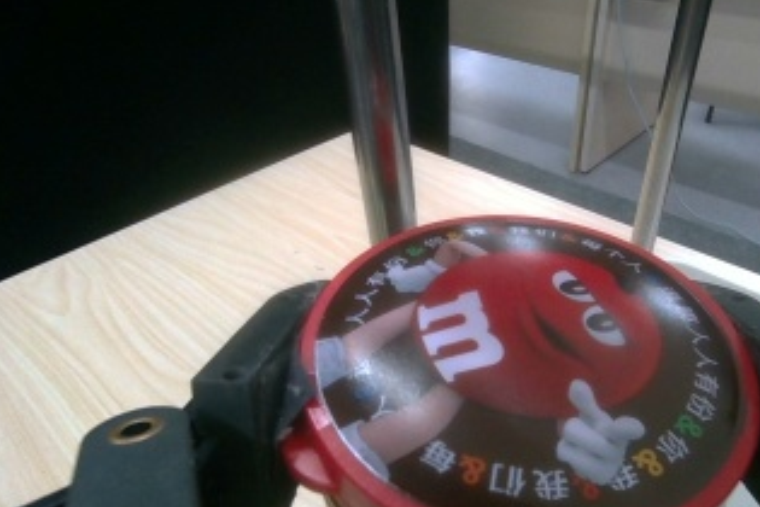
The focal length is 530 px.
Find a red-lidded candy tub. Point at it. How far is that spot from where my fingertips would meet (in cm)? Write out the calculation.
Where the fingertips would meet: at (498, 307), depth ≈ 11.2 cm
Red-lidded candy tub: at (524, 387), depth ≈ 7.1 cm
Forward = object depth − fingertip depth = 7.1 − 11.2 = -4.1 cm
Right of the fingertips ≈ 0.0 cm
Down from the fingertips ≈ 0.8 cm
Total distance = √(forward² + right² + down²) = √((-4.1)² + 0.0² + 0.8²) = 4.2 cm
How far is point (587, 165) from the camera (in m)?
1.842
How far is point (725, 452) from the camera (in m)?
0.066
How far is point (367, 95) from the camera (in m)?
0.107
